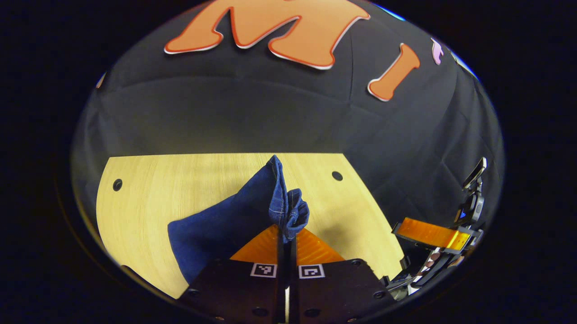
Estimate the true distance between the spot at [251, 259] and the spot at [238, 255]. (Unit: cm)
Answer: Roughly 1.1 cm.
Estimate depth: the spot at [238, 255]. (Unit: cm)
Answer: Roughly 7.7 cm.
Estimate the camera's range to the spot at [251, 259]. (Unit: cm)
Answer: Roughly 7.2 cm.
